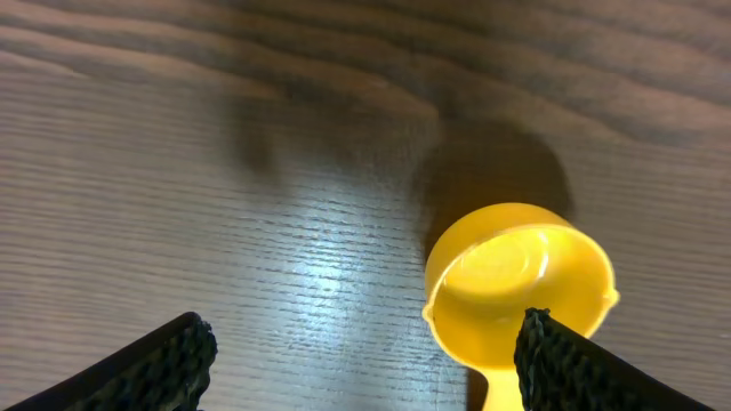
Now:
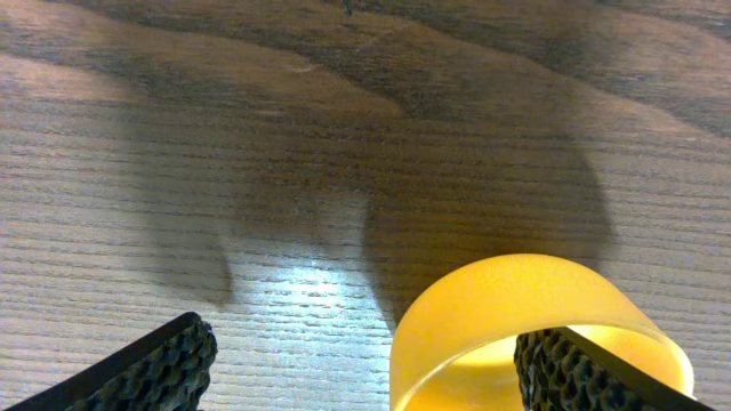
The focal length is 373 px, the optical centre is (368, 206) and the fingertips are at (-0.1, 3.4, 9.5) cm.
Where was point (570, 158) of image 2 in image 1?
[543, 149]
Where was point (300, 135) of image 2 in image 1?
[376, 126]
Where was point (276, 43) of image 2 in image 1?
[368, 69]
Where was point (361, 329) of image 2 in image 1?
[401, 265]
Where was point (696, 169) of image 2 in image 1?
[622, 161]
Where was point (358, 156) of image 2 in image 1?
[410, 142]
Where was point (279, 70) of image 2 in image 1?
[368, 84]
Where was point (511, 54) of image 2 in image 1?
[506, 84]
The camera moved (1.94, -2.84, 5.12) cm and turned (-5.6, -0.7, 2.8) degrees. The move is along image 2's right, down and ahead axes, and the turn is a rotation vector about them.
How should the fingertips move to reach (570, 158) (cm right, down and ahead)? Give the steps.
Match in image 1: (543, 149)
Lens distortion: small
Without the rotation = (543, 149) rotated by (5.6, 0.7, -2.8) degrees = (548, 102)
Disparity in y = 102 - 158 = -56 px
Pixels from centre = 102 - 206 = -104 px
Depth = (focal length * move down - pixels from centre * move ahead) / disparity = (373 * (-2.84) - (-104) * 5.12) / (-56) = (-1059.32 - (-532.48)) / (-56) = -526.84 / (-56) = 9.4 cm
Right of the camera = (x - centre x) * depth / focal length = (570 - 368) * 9.4 / 373 = 5.1 cm
Down from the camera = (y - centre y) * depth / focal length = (158 - 206) * 9.4 / 373 = -1.2 cm
From the fingertips = (right, down, depth) - fingertips = (5.1, -1.2, 9.4) - (-0.1, 3.4, 9.5) = (5.2, -4.6, -0.1) cm
Would the fingertips close on that exact spot? no
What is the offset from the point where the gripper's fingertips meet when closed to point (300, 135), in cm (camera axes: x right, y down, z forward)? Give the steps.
Match in image 1: (376, 126)
Lens distortion: small
Without the rotation = (376, 126) rotated by (5.6, 0.7, -2.8) degrees = (376, 86)
Disparity in x = 376 - 300 = 76 px
Pixels from centre = 376 - 368 = 8 px
Depth = (focal length * move right - pixels from centre * move ahead) / disparity = (373 * 1.94 - 8 * 5.12) / 76 = (723.62 - 40.96) / 76 = 682.66 / 76 = 9.0 cm
Right of the camera = (x - centre x) * depth / focal length = (300 - 368) * 9.0 / 373 = -1.6 cm
Down from the camera = (y - centre y) * depth / focal length = (135 - 206) * 9.0 / 373 = -1.7 cm
From the fingertips = (right, down, depth) - fingertips = (-1.6, -1.7, 9.0) - (-0.1, 3.4, 9.5) = (-1.5, -5.1, -0.5) cm
Would the fingertips close on that exact spot? no
